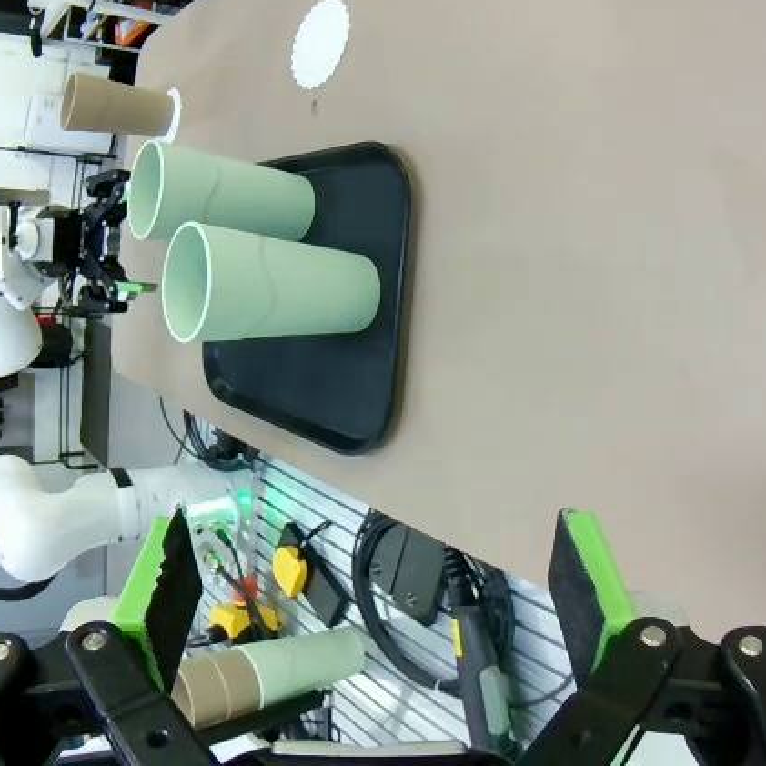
Work out whether the black tray or the cup located at (x=235, y=284) is the more distant one.
[1] the black tray [2] the cup
=> 1
I'm curious how wide the cup located at (x=235, y=284) is.
[1] 3.8 centimetres [2] 13.4 centimetres [3] 7.1 centimetres [4] 2.0 centimetres
=> 3
Sanity check: how long is the cup located at (x=235, y=284) really?
[1] 17.3 centimetres [2] 4.4 centimetres [3] 8.7 centimetres [4] 2.2 centimetres
=> 1
